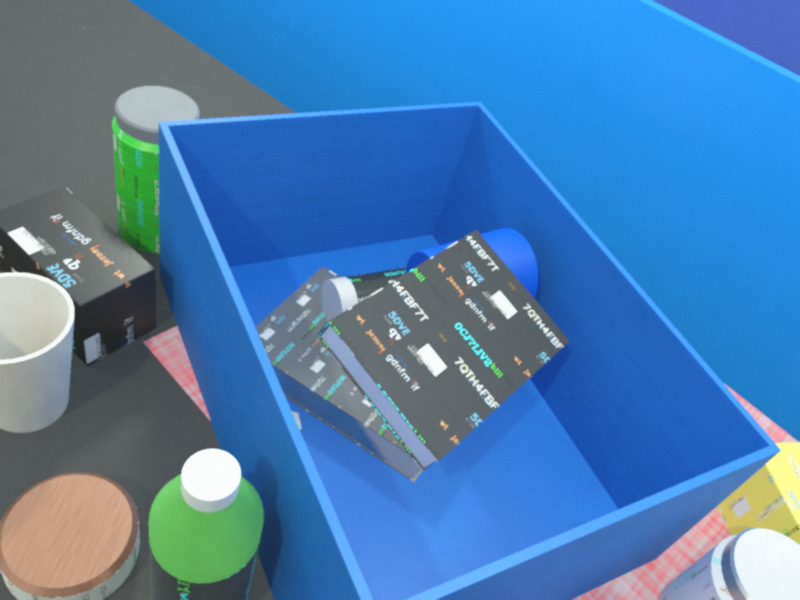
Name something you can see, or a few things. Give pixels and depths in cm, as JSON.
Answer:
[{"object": "bottle", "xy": [205, 531], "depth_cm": 38.3}, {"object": "can", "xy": [69, 539], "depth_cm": 45.9}]

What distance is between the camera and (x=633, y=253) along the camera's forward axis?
108.4 cm

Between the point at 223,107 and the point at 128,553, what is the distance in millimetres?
575

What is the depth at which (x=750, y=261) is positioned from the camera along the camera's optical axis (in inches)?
38.65

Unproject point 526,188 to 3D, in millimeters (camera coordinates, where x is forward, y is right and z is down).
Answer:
(641, 113, -99)

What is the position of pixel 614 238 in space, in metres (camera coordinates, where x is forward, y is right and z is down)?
(1.091, 0.325, -0.093)

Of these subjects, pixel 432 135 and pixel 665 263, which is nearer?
pixel 432 135

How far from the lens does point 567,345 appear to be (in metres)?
0.630

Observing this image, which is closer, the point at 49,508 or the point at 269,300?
the point at 49,508

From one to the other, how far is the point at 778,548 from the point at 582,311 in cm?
22.3

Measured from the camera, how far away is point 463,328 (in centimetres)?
53.1

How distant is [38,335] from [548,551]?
403 mm

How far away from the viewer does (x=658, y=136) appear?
974mm

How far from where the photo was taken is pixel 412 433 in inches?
18.70

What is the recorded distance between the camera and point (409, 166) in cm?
70.2

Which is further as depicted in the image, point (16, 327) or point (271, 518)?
point (16, 327)

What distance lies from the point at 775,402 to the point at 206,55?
0.945 m

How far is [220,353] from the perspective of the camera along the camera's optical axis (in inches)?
19.94
